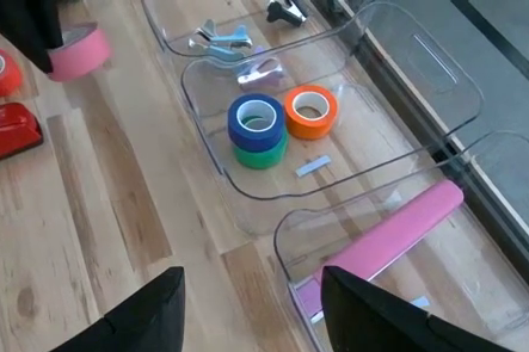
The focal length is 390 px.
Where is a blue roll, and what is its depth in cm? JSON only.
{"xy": [256, 137], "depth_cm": 40.7}
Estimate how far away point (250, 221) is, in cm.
42.1
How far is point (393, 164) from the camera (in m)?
0.448
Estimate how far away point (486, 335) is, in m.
0.366
